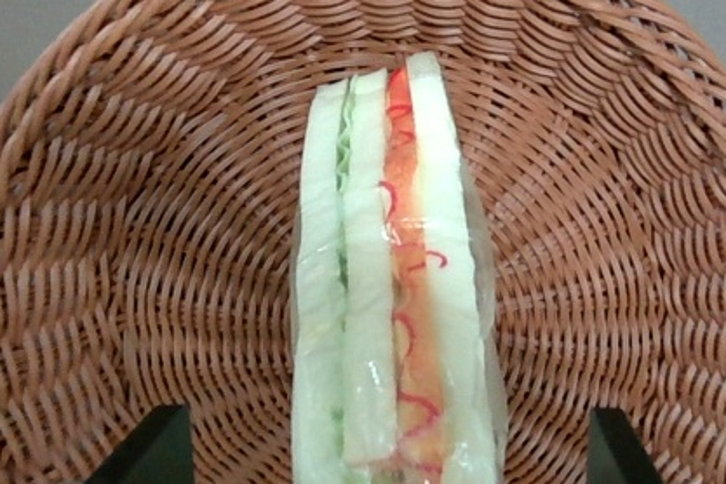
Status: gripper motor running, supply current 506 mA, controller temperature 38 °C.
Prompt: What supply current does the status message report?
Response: 506 mA

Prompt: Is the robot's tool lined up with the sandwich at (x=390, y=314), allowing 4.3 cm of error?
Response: yep

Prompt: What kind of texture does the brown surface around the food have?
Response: Woven wicker

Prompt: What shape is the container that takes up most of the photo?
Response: Round

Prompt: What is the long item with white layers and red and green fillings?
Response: It is a sandwich in clear plastic wrapping.

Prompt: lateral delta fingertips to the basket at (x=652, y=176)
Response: right 9.2 cm

